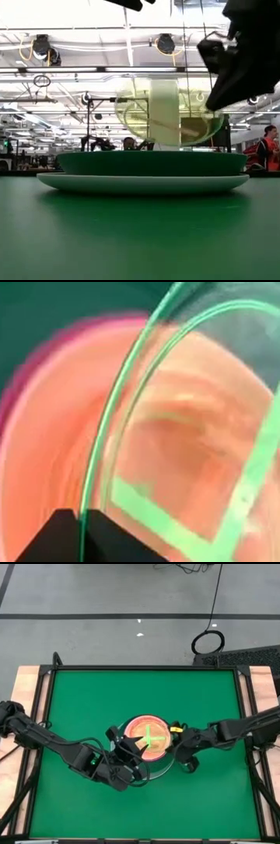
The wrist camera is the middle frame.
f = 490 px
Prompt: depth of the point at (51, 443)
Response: About 20.1 centimetres from the camera.

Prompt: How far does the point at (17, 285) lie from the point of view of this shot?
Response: Maybe 22.9 centimetres.

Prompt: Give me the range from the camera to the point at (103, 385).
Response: Somewhere near 22.8 centimetres.

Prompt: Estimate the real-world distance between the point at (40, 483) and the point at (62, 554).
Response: Best guess: 11.5 centimetres.

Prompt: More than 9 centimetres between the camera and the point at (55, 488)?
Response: Yes.

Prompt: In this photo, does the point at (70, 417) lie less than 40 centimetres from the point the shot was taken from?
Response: Yes.

